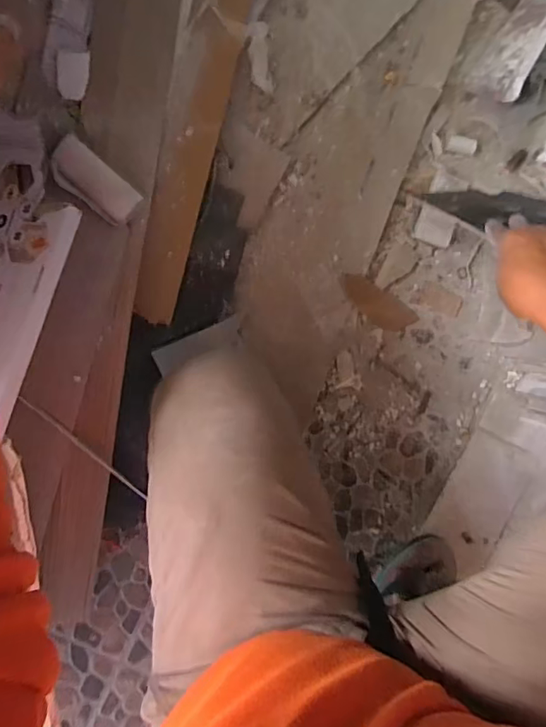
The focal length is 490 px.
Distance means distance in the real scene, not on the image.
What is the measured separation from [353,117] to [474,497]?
628mm

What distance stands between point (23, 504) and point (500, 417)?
2.297 feet

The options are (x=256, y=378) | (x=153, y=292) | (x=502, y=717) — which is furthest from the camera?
(x=153, y=292)

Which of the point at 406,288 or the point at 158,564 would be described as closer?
the point at 158,564

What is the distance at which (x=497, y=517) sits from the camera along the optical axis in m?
0.809

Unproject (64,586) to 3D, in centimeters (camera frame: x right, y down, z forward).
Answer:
(-29.5, 31.6, 69.6)

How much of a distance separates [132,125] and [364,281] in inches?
15.41

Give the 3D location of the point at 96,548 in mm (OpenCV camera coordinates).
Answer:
(-250, 262, 698)

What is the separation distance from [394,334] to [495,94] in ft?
1.227

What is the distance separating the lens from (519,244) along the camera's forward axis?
45.8 centimetres

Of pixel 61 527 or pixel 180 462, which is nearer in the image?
pixel 180 462

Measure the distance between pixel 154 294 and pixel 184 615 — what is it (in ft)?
1.285

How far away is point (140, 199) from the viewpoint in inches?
23.17

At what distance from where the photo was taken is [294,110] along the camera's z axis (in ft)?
2.270

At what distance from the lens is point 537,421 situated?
2.663ft

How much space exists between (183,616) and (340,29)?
0.769 metres

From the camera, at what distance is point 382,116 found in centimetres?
73.0

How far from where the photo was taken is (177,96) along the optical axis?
0.607m

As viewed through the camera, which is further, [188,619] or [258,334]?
[258,334]

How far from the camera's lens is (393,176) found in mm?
750

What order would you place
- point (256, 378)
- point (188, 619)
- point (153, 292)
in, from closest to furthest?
point (188, 619) < point (256, 378) < point (153, 292)

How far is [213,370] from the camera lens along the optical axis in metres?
0.535

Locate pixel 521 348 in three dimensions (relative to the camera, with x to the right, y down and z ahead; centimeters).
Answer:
(38.8, -2.4, 76.8)
